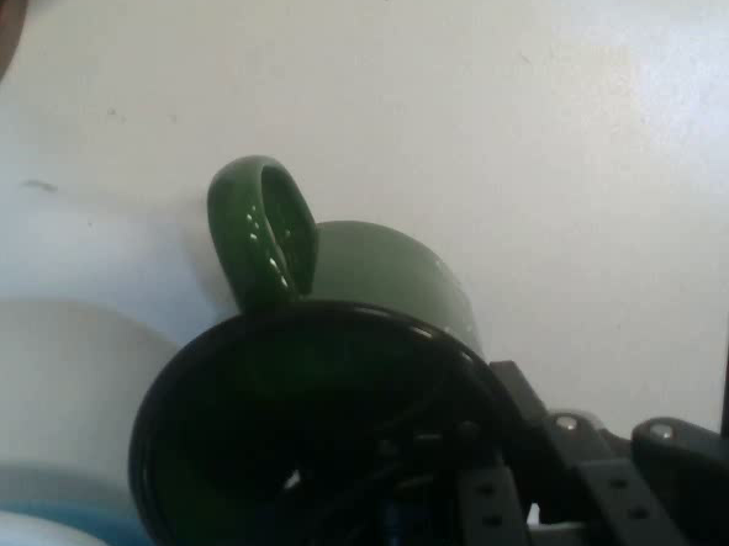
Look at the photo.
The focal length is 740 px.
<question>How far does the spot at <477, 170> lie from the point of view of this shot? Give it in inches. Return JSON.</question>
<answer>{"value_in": 9.9}</answer>
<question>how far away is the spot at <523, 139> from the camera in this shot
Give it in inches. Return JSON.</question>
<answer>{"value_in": 9.8}</answer>
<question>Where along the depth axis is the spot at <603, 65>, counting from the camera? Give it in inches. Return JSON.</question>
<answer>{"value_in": 9.7}</answer>
